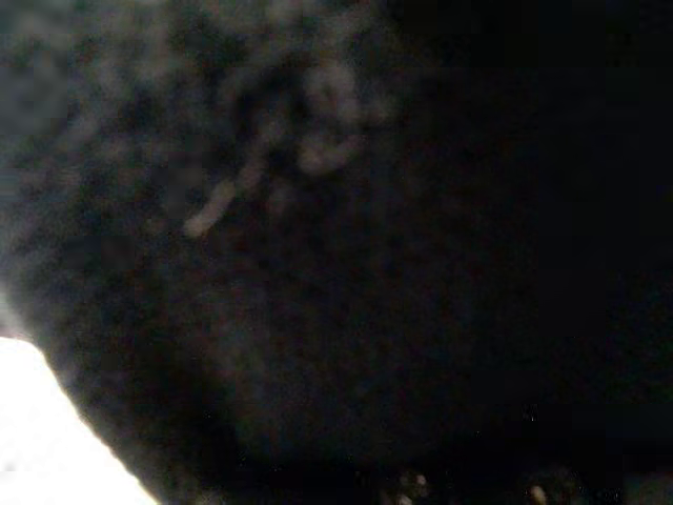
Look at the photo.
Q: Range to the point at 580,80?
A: 4.5 centimetres
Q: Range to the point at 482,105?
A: 6.1 centimetres
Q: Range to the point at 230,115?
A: 4.2 centimetres
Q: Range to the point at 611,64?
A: 4.7 centimetres
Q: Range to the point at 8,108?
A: 3.7 centimetres
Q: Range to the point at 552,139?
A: 6.9 centimetres
